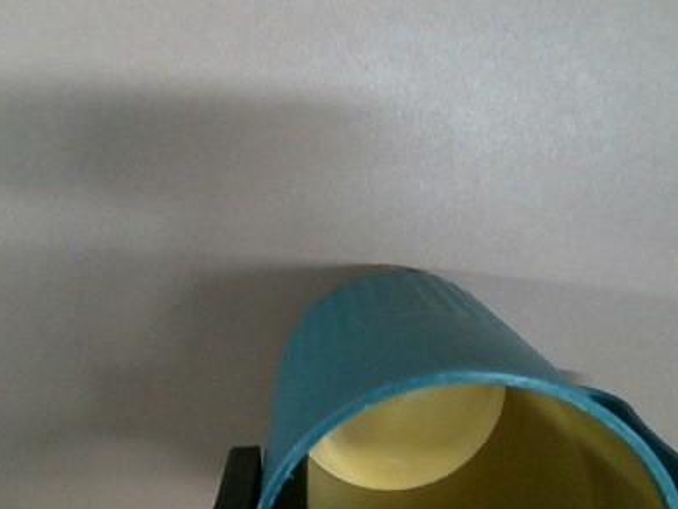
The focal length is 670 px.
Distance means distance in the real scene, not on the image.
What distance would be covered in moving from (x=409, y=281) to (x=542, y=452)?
6.0 centimetres

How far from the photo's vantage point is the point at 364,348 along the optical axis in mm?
144

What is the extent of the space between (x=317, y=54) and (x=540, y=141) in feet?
0.243

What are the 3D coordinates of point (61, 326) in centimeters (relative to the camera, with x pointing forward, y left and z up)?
(21.8, 9.2, -2.4)

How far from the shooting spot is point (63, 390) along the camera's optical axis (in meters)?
0.223

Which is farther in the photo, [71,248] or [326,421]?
[71,248]

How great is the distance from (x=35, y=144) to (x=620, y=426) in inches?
7.11

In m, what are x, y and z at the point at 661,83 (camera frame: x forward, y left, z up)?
(0.207, -0.099, 0.052)

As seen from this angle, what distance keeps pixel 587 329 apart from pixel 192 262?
13.1 cm

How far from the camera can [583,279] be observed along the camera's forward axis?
0.719ft

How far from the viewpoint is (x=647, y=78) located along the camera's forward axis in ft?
0.677

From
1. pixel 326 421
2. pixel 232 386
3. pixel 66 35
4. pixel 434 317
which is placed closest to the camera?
pixel 326 421

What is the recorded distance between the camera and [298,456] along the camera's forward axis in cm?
12.1

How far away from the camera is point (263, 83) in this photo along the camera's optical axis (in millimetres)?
204

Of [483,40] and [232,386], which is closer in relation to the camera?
[483,40]

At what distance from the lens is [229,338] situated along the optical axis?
0.724 ft

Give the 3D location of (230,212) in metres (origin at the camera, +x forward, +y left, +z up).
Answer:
(0.212, 0.035, 0.014)

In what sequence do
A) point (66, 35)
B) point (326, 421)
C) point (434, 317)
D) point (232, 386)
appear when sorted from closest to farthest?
point (326, 421), point (434, 317), point (66, 35), point (232, 386)

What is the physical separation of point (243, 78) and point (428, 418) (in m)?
0.121

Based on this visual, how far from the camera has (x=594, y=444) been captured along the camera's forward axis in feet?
0.518

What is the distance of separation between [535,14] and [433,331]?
0.111 m

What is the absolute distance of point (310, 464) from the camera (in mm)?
214
